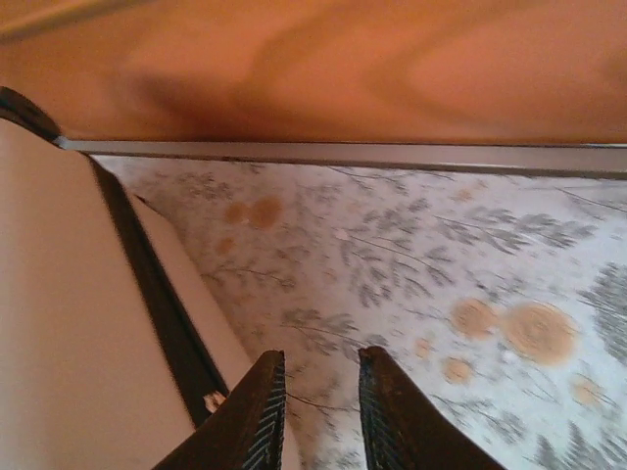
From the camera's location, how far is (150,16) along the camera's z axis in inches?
13.25

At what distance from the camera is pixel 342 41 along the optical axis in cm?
29.2

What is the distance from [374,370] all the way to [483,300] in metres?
0.22

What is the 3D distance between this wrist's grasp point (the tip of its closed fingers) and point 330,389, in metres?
0.21

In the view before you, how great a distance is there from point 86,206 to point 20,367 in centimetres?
13.4

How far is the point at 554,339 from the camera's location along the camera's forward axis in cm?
24.4

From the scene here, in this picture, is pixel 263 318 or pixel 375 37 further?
pixel 263 318

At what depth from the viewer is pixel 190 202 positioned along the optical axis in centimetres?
45.1

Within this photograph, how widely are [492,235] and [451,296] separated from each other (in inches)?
2.22

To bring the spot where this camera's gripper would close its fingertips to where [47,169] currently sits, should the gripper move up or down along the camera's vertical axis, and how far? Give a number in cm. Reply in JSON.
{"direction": "up", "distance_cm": 7.5}

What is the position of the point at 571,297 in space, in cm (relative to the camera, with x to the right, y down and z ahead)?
(17.0, 3.9, 25.0)

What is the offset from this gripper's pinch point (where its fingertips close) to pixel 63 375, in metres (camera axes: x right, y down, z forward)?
(-0.102, 0.022, 0.054)

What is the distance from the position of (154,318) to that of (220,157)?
0.28 meters

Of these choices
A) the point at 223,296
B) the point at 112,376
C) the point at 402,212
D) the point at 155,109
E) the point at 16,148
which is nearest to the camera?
the point at 112,376

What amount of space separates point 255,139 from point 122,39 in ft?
0.55

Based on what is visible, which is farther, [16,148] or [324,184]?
[324,184]

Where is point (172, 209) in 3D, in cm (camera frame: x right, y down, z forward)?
(-17.1, -3.6, 45.9)

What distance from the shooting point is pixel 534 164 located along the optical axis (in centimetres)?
29.9

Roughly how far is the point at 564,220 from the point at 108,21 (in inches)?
17.14

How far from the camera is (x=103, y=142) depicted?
24.07 inches

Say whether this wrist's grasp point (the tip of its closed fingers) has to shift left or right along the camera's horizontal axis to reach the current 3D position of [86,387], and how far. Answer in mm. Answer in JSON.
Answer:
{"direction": "left", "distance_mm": 95}

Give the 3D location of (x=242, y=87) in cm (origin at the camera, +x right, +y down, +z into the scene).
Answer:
(-7.4, -15.3, 38.6)

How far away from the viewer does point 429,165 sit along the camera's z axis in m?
0.34

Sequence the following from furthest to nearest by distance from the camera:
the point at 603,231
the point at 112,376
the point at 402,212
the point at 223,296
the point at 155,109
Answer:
the point at 155,109
the point at 223,296
the point at 402,212
the point at 603,231
the point at 112,376

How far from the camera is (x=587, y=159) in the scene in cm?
28.3

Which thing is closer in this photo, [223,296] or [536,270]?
[536,270]

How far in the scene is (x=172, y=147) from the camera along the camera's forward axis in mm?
518
